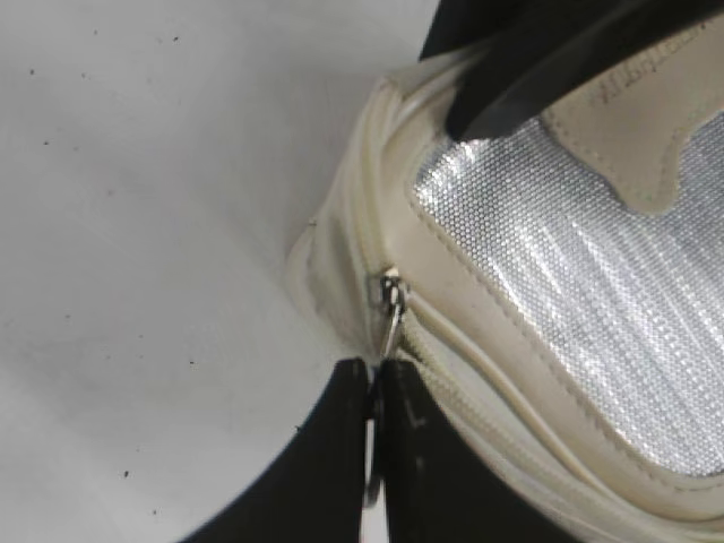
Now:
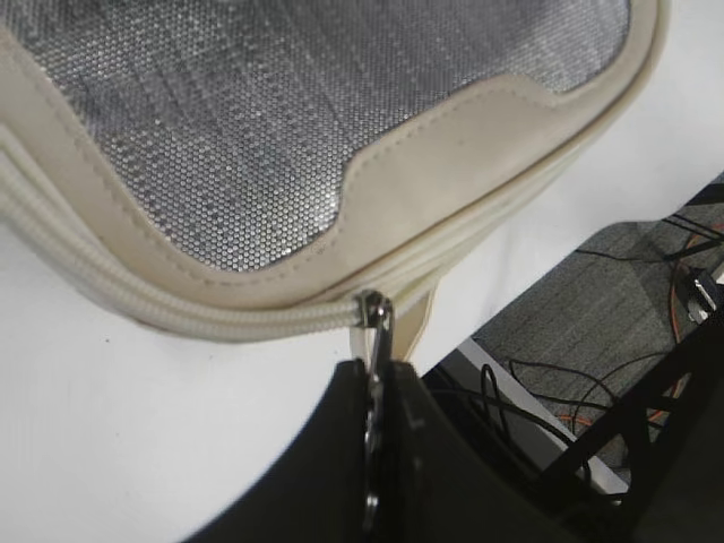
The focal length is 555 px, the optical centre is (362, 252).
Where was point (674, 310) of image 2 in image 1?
out of view
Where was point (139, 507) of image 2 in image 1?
out of view
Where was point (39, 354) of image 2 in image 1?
out of view
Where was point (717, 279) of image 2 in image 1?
out of view
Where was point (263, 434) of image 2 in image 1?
out of view
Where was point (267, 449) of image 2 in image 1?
out of view
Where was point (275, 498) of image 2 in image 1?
on the gripper
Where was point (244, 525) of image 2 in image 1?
on the gripper
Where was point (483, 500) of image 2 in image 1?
on the gripper
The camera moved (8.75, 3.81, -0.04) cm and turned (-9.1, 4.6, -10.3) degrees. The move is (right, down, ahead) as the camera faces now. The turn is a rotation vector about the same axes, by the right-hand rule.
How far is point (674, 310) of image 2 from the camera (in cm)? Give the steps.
In image 1: out of view, so can't triangulate
Depth ~ 173.9 cm
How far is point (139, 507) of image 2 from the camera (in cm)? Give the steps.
In image 1: out of view, so can't triangulate
Depth ~ 26.2 cm
